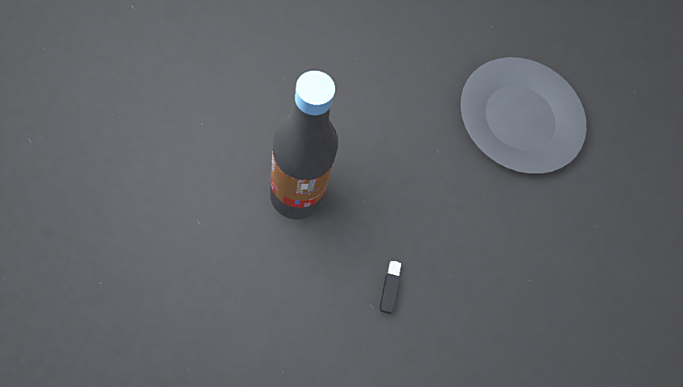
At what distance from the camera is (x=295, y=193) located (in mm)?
588

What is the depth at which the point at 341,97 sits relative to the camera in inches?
28.56

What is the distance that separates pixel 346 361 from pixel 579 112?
427 millimetres

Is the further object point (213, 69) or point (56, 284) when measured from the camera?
point (213, 69)

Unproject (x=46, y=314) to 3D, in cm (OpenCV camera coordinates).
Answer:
(-29.4, 12.1, 59.0)

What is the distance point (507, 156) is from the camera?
0.714 meters

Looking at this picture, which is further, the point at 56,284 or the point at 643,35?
the point at 643,35

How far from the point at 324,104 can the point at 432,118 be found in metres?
0.303

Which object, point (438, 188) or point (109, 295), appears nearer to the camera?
point (109, 295)

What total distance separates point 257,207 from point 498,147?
298mm

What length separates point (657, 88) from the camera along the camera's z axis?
0.797 m

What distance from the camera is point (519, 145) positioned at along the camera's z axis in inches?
28.76

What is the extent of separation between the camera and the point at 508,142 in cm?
73.0

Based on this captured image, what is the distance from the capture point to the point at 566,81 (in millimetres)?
763

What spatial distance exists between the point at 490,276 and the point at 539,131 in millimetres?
204

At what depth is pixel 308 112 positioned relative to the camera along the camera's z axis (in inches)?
18.34

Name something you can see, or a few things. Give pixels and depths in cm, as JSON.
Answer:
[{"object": "plate", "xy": [523, 115], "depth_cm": 74.7}, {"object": "plug", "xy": [390, 288], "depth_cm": 63.4}, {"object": "bottle", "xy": [304, 149], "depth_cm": 51.3}]

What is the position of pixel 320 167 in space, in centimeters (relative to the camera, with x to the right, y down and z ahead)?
(-1.9, -2.4, 53.6)
